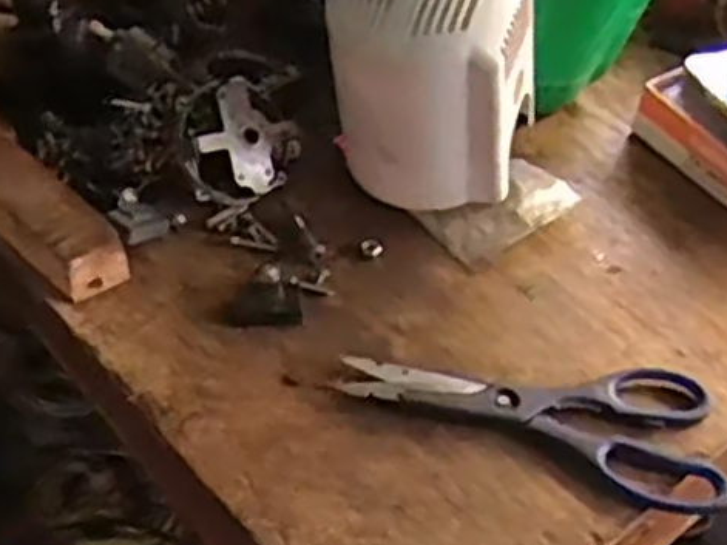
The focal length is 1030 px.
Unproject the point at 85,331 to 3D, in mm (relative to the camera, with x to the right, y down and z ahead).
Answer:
(-161, 34, 588)

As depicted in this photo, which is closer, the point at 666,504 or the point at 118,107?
the point at 666,504

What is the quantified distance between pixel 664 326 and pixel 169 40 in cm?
38.7

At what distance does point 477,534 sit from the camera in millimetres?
504

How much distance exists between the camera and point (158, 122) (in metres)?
0.650

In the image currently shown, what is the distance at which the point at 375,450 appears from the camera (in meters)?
0.538

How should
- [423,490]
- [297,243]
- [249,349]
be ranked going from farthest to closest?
[297,243] > [249,349] > [423,490]

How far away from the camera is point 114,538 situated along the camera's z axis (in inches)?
30.47

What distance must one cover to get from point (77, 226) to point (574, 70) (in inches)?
14.38

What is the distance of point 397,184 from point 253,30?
207 millimetres

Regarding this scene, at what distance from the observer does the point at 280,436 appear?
0.543 metres

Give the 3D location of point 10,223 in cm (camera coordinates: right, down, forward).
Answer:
(-21.3, -3.0, 61.3)

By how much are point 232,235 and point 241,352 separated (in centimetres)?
9.6

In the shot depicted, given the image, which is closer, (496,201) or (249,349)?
(249,349)

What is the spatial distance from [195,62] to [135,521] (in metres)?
0.351

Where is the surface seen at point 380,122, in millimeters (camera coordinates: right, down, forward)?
(10, -90, 627)

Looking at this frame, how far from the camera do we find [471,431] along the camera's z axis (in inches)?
21.69

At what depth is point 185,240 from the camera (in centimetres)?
64.2

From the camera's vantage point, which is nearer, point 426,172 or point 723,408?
point 723,408

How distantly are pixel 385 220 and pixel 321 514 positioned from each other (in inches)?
8.98

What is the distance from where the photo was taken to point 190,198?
0.658 m

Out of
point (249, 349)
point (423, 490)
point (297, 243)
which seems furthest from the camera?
point (297, 243)

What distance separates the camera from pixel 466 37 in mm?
567
